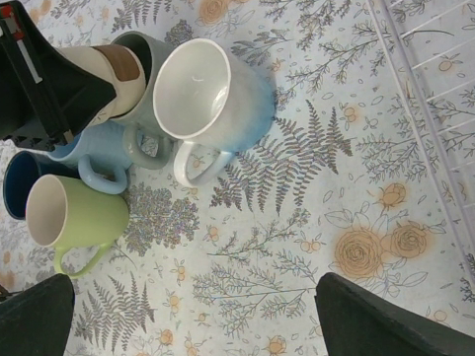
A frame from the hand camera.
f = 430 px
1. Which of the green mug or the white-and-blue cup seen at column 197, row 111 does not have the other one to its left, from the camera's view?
The green mug
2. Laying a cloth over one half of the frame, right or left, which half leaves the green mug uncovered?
Right
